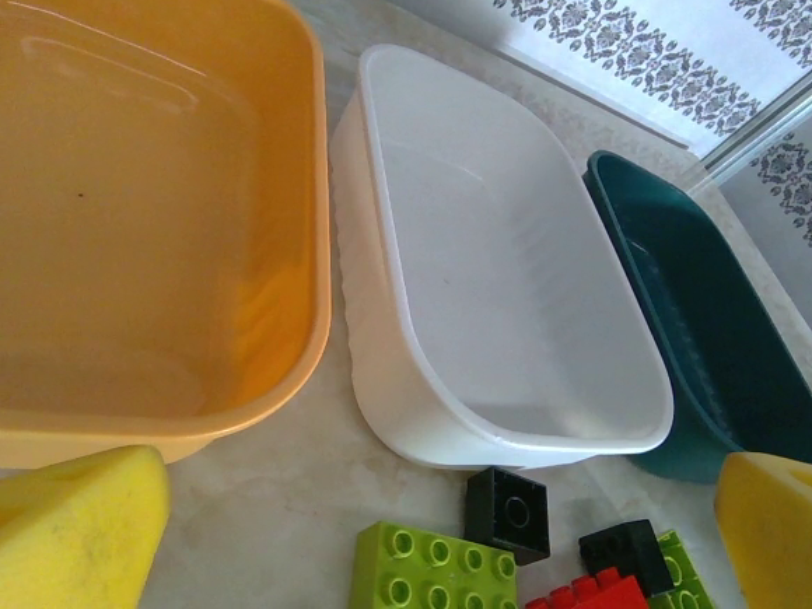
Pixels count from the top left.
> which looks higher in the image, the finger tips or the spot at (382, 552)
The finger tips.
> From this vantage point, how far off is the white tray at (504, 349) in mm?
323 millimetres.
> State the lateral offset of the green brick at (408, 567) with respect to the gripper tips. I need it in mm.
Left by 12 millimetres.
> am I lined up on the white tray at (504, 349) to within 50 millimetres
No.
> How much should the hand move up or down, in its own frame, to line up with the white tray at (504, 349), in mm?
Down by 108 millimetres.
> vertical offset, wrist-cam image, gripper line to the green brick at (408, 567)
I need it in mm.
Down by 110 millimetres.
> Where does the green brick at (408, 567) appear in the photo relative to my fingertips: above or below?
Below.
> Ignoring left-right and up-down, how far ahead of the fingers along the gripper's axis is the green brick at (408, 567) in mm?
63 millimetres.
